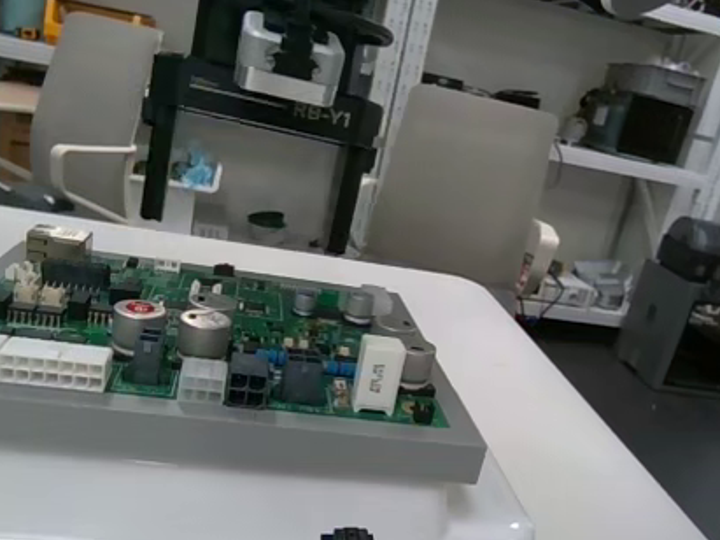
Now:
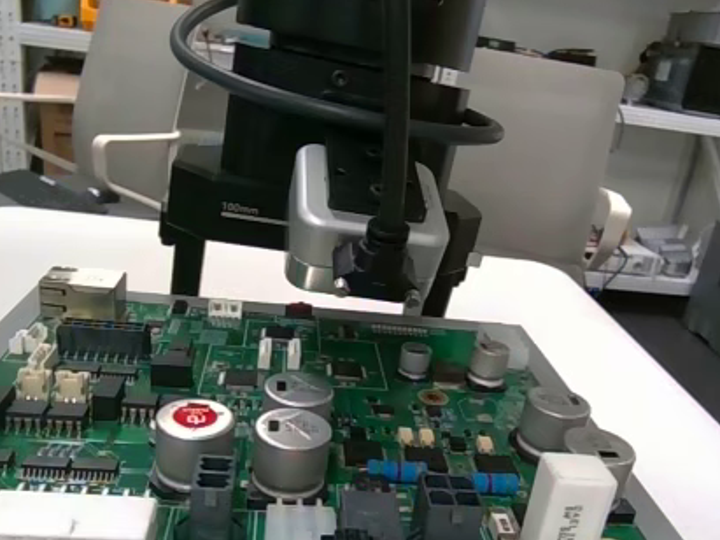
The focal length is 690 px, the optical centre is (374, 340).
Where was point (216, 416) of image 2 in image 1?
[154, 309]
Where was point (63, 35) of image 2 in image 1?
[26, 47]
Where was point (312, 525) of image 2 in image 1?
[211, 367]
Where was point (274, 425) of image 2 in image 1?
[192, 316]
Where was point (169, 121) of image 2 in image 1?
[126, 136]
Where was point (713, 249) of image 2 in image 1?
[643, 284]
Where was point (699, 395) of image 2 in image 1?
[623, 418]
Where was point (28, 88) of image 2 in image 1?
out of view
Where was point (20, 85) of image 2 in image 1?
out of view
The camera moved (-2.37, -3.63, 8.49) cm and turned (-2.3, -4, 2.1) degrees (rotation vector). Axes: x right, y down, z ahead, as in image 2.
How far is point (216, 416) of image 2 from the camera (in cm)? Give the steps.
Match in image 1: (154, 309)
Lens distortion: small
Corrected for the turn = (154, 309) rotated by (2.3, 4, -2.1) degrees = (204, 289)
Shift in y = 289 - 416 = -127 px
Pixels from centre = 289 - 340 = -51 px
Depth = (focal length × move down - pixels from centre × move ahead) / shift = (690 × (-3.63) - (-51) × 8.49) / (-127) = (-2504.7 - (-432.99)) / (-127) = -2071.71 / (-127) = 16.3 cm
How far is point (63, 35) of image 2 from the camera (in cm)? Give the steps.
Match in image 1: (26, 47)
Lens distortion: small
Corrected for the turn = (26, 47) rotated by (2.3, 4, -2.1) degrees = (68, 36)
Shift in x = 68 - 63 = 5 px, too small to triangulate
Estimated depth ≈ 220.4 cm
